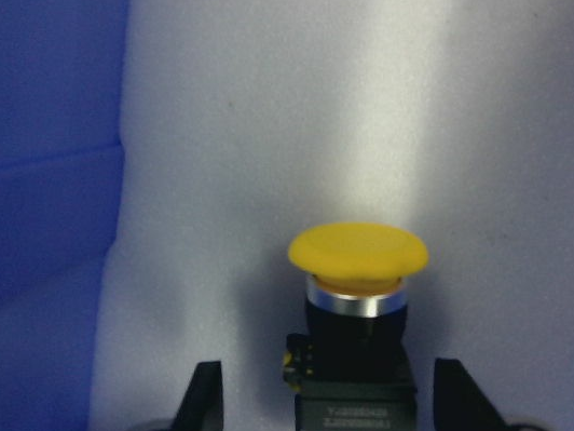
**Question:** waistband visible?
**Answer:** no

**Question:** Is the yellow button at less than 8 centimetres from the camera?
**Answer:** no

**Question:** Need depth of the point at (46, 360) from the camera.
**Answer:** 15.2 centimetres

